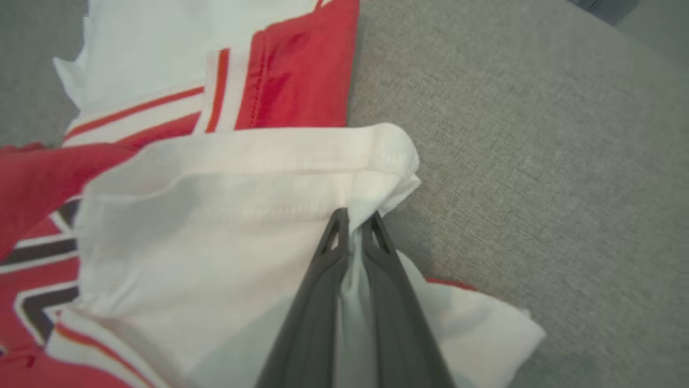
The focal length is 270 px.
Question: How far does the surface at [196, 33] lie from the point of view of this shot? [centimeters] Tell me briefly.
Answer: 13.6 cm or so.

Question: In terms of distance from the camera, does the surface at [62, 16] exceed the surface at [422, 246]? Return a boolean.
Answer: true

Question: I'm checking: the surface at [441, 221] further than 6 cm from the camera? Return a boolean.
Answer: true

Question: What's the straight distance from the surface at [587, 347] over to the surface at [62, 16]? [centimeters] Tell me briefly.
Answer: Straight line: 32.3 cm.

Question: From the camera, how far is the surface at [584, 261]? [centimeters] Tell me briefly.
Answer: Close to 9.9 cm.

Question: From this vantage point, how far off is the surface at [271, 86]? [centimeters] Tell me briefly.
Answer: It's about 12.2 cm away.

